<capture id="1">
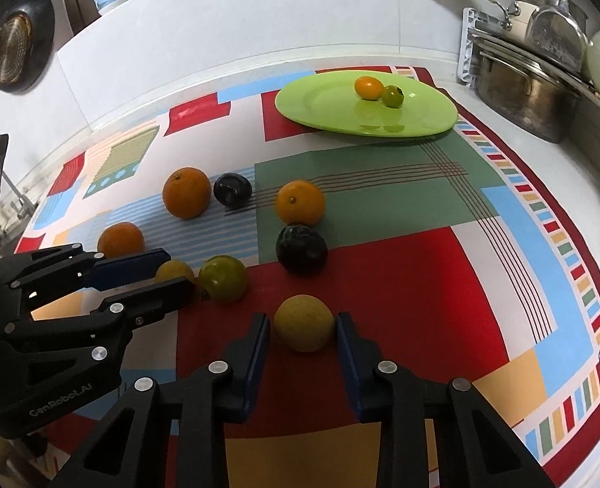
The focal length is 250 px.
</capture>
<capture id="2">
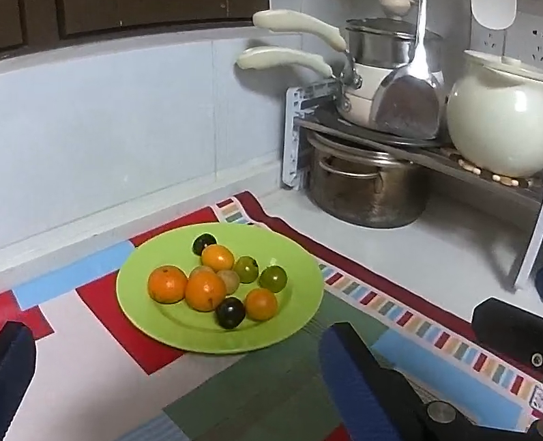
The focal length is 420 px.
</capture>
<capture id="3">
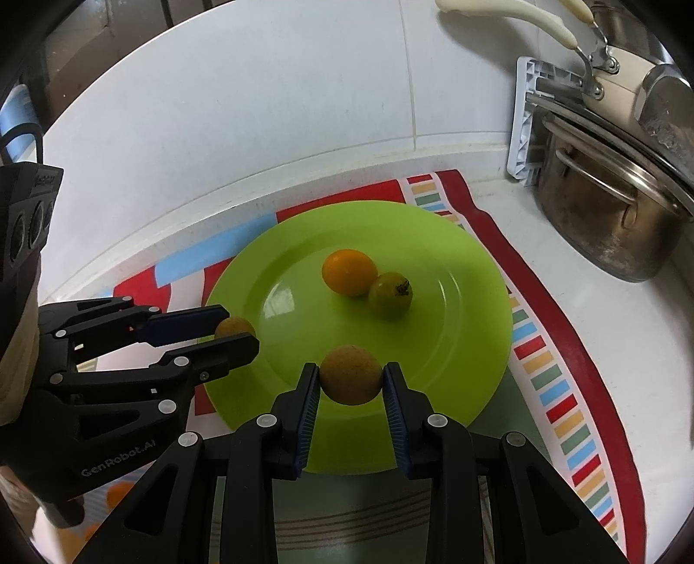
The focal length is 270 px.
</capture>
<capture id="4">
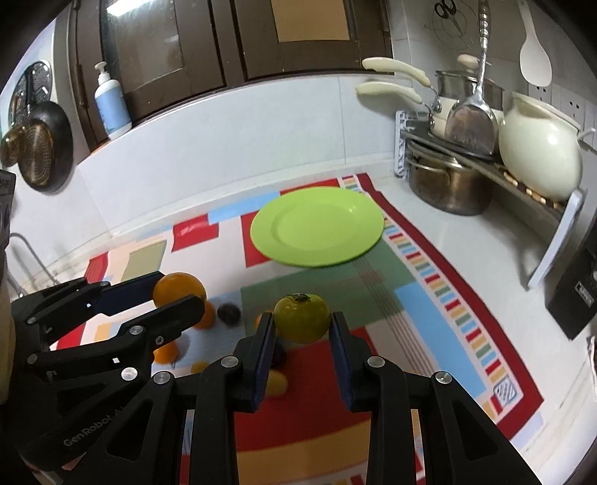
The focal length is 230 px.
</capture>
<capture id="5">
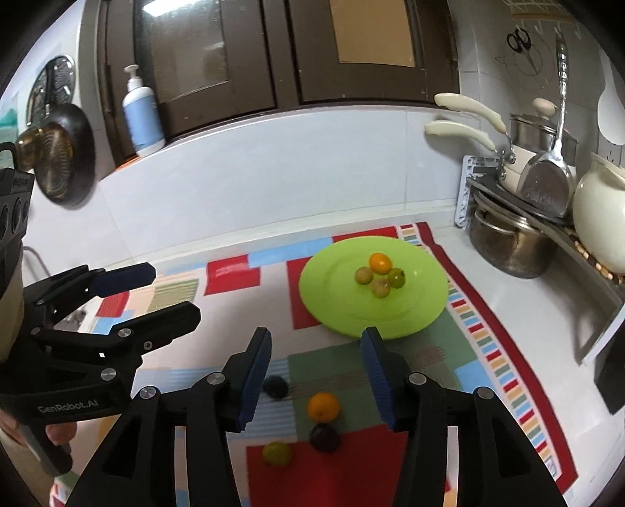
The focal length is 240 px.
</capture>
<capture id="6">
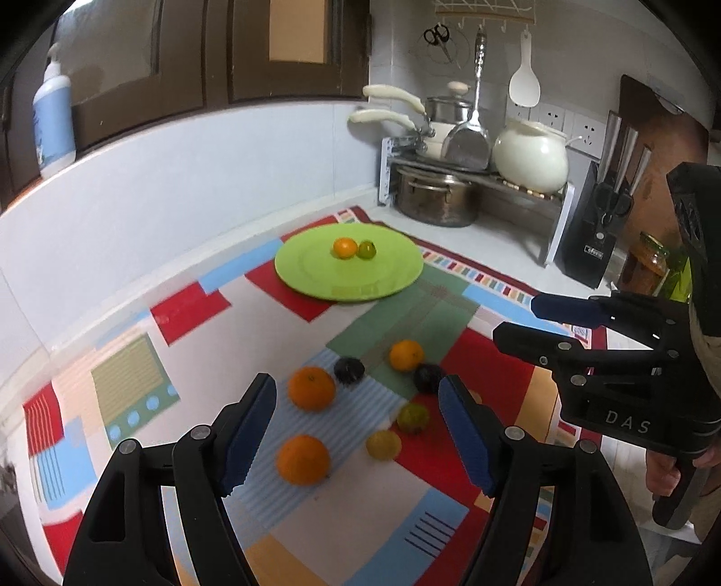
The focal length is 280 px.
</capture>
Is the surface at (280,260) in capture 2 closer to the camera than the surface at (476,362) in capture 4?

No

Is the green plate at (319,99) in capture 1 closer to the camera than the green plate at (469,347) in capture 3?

No

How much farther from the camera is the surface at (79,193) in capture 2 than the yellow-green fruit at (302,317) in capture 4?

33.1 centimeters

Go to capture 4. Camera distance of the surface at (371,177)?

49.4 centimeters

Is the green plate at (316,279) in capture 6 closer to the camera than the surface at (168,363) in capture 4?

No

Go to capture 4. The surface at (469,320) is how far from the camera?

21.7 centimeters

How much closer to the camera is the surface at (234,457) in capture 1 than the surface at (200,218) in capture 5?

30.8 centimeters

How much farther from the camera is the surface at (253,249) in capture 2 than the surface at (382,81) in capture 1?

20.5 centimeters

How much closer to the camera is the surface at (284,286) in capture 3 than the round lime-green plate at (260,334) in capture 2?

17.0 centimeters

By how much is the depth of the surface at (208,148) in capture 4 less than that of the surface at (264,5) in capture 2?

24.3 centimeters

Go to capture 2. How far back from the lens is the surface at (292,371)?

36.0 centimeters

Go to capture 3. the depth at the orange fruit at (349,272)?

17.8 centimeters

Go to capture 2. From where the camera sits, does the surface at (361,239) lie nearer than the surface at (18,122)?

No

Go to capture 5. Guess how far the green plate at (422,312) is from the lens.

28.9 centimeters

